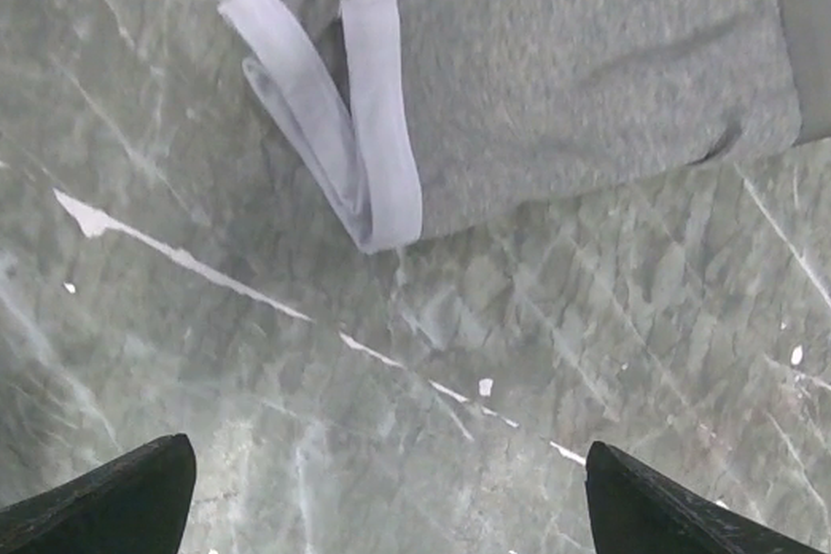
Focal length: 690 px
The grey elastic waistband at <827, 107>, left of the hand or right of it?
right
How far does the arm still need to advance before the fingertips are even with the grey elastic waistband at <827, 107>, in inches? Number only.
6.8
